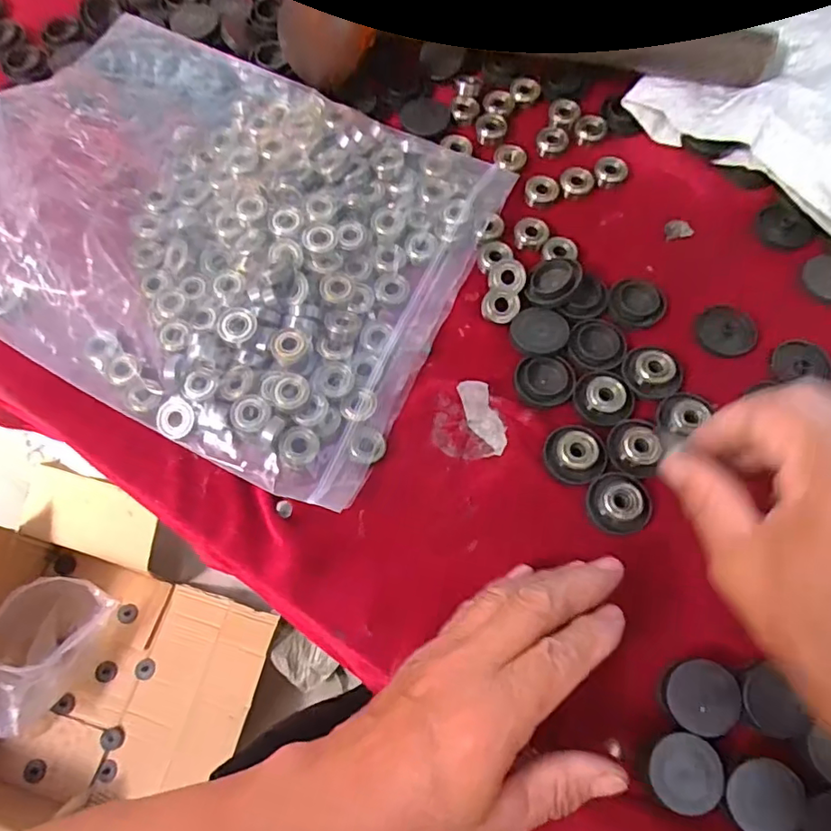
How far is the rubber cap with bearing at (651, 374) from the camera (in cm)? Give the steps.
Edge pixels: (622, 374), (682, 374)
Physical size ≈ 3.4 cm
Size in pixels = 682 - 622 = 60 px
Focal length ≈ 560 px
Depth = focal length · physical size / size in pixels = 560 · 3.4 / 60 = 31.7 cm
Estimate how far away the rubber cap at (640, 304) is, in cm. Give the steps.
Edge pixels: (608, 304), (666, 304)
Physical size ≈ 3.5 cm
Size in pixels = 666 - 608 = 58 px
Depth = focal length · physical size / size in pixels = 560 · 3.5 / 58 = 33.8 cm
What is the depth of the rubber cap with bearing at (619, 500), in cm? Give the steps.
Edge pixels: (585, 503), (651, 504)
Physical size ≈ 3.5 cm
Size in pixels = √((651 - 585)² + (504 - 503)²) = 66 px
Depth = focal length · physical size / size in pixels = 560 · 3.5 / 66 = 29.7 cm
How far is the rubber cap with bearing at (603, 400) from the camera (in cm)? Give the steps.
Edge pixels: (573, 400), (634, 400)
Physical size ≈ 3.4 cm
Size in pixels = 634 - 573 = 61 px
Depth = focal length · physical size / size in pixels = 560 · 3.4 / 61 = 31.2 cm
